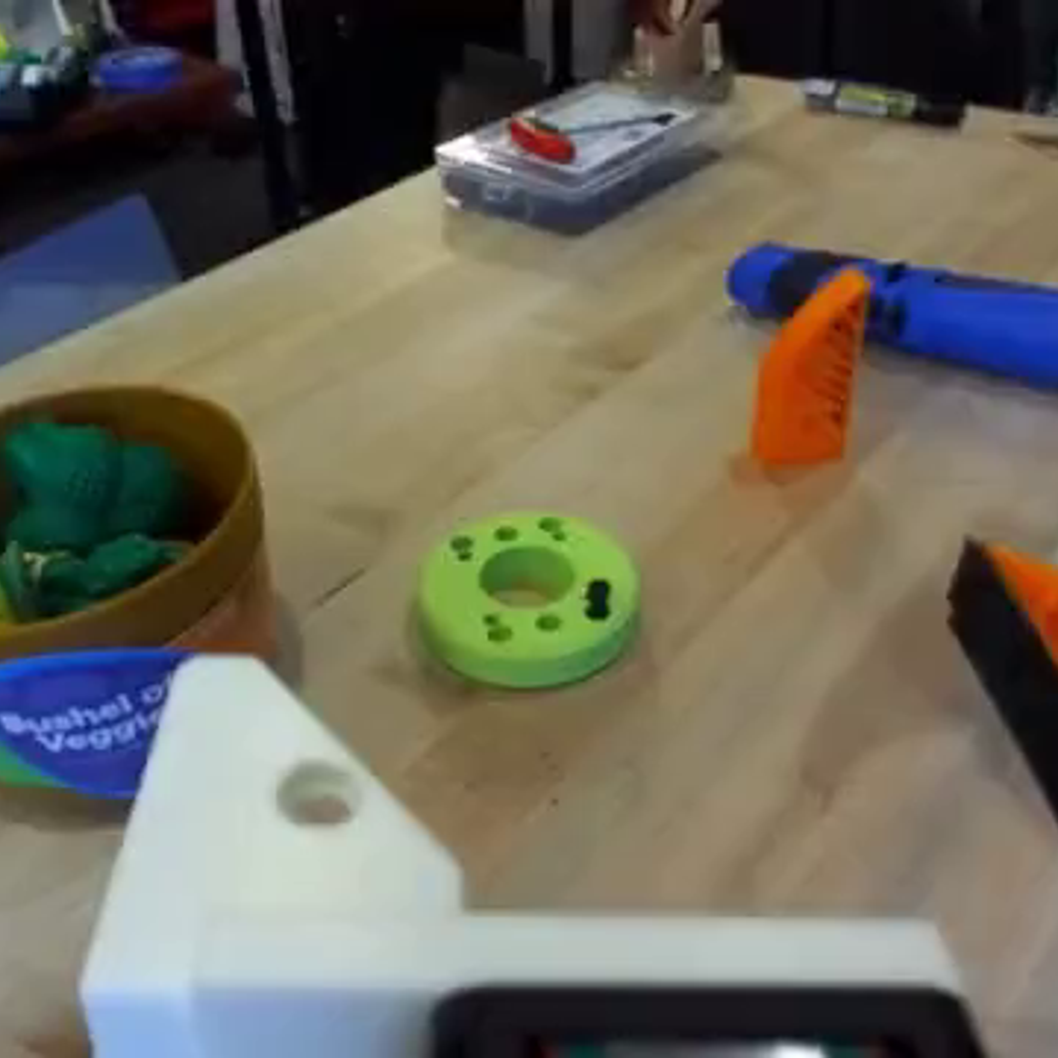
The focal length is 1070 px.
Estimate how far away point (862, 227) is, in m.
0.713
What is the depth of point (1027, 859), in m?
0.333
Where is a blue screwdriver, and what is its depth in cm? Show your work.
Location: (1041, 336)
Opposite edges: (948, 359), (964, 278)
Apparent size = √((964 − 948)² + (359 − 278)²) = 83 px
True size ≈ 4.1 cm
Distance from the camera = focal length × true size ÷ apparent size = 1070 × 4.1 ÷ 83 = 52.9 cm
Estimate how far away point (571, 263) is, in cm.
70.2
